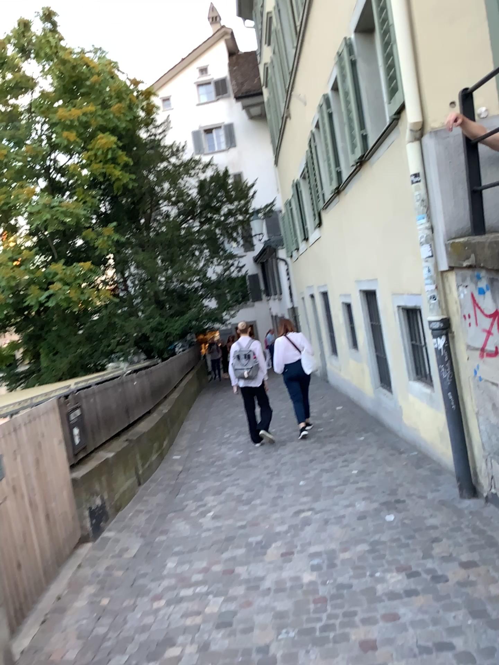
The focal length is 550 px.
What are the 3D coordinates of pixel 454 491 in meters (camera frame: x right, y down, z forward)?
(1.58, 1.27, 4.24)

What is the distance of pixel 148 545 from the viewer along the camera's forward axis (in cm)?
434

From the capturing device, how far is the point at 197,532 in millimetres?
4414

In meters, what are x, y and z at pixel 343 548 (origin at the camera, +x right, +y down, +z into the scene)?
(0.62, 1.47, 3.64)

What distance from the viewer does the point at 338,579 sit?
127 inches

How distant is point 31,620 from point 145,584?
0.71m

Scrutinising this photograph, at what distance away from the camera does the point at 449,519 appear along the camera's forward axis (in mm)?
3785

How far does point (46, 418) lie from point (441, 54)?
3851mm

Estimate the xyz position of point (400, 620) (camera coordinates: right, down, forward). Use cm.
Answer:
(74, 144, 269)

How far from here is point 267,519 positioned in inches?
174

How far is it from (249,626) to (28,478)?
1.75 meters

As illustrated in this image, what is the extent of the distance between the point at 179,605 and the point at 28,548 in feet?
3.45

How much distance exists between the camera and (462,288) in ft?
12.9

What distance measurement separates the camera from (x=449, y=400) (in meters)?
4.19

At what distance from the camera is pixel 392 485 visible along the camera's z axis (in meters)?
4.70

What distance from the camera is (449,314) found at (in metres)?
4.07

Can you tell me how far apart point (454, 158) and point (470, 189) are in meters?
0.24
